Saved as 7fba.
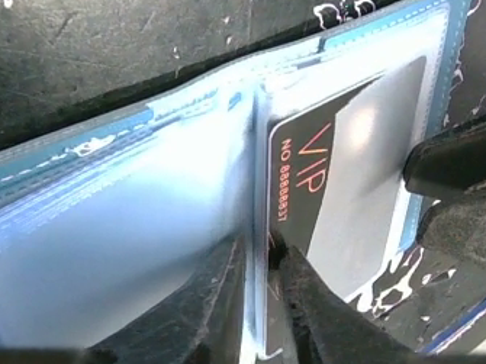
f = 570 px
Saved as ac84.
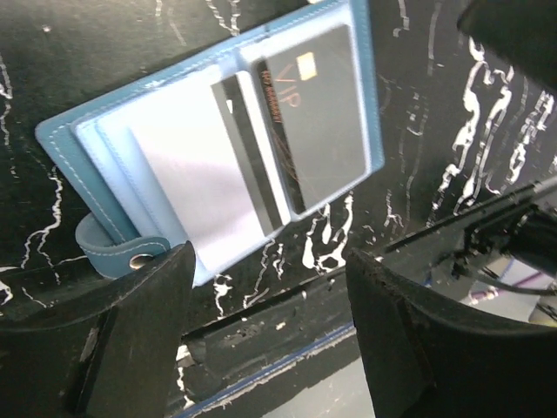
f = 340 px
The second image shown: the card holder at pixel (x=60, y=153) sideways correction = Left by 76mm.
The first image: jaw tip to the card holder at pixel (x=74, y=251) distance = 56mm.
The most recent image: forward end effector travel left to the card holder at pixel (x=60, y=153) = 13mm.
